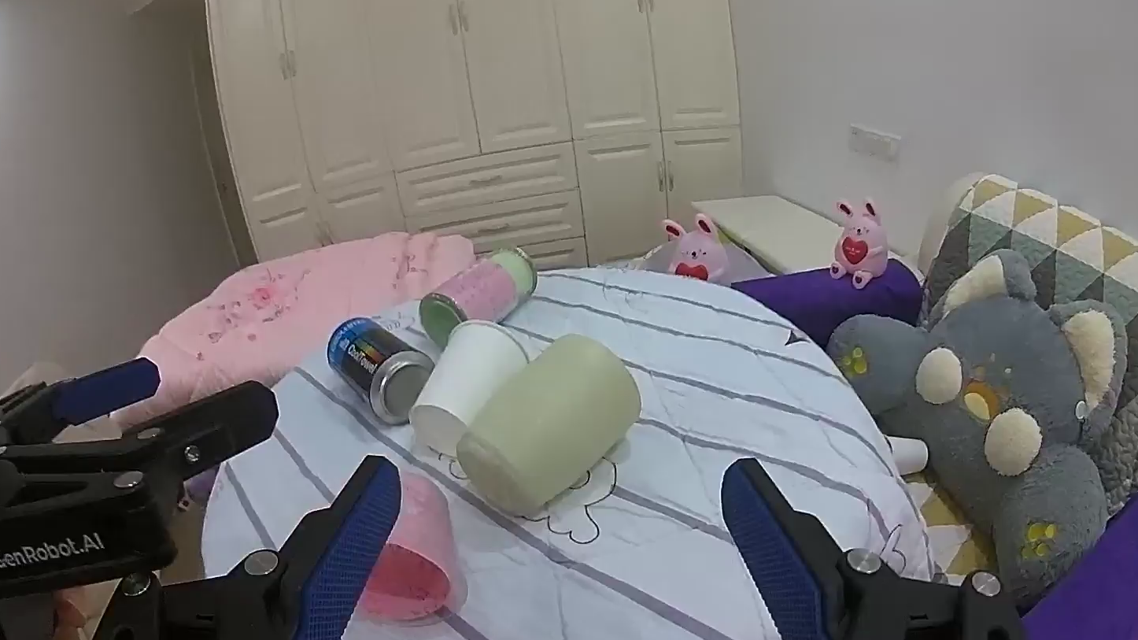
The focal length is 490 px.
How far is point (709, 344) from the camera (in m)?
0.425
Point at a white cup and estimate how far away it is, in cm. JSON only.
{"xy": [482, 356], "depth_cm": 35.2}
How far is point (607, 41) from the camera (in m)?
1.781
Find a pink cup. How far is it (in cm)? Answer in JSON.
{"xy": [416, 577], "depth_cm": 21.5}
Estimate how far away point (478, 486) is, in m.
0.286
